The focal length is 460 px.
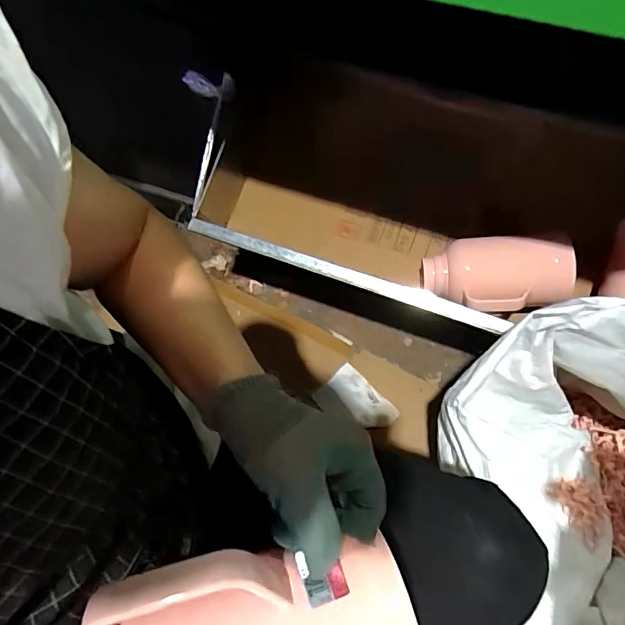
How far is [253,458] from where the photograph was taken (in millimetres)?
295

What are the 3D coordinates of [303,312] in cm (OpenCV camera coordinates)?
(-1.8, 0.0, 99.4)

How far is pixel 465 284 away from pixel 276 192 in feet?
1.274

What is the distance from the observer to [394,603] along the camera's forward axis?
0.942 ft

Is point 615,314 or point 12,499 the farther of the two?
point 615,314

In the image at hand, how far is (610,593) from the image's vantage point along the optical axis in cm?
62.8

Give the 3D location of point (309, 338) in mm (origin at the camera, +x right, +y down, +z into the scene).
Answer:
(-5, 55, 963)

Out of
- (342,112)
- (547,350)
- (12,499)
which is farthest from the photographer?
(342,112)

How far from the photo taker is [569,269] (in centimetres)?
72.5

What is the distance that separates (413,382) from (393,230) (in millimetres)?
297

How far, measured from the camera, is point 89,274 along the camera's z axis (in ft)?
1.192

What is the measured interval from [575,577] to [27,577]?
0.626 meters

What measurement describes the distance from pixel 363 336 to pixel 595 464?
449mm

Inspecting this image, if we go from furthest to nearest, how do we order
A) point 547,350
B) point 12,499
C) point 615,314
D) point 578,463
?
point 578,463
point 547,350
point 615,314
point 12,499

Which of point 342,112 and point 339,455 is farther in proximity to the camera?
point 342,112

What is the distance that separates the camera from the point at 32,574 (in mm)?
272

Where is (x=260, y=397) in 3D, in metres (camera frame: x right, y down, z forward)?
(-0.035, 0.057, 0.310)

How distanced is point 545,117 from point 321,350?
566 mm

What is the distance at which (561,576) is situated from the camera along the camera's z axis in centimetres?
59.0

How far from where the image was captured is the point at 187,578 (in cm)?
25.9

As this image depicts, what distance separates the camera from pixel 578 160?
0.721 m

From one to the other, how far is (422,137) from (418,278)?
24.7 cm

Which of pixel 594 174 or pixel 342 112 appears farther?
pixel 342 112
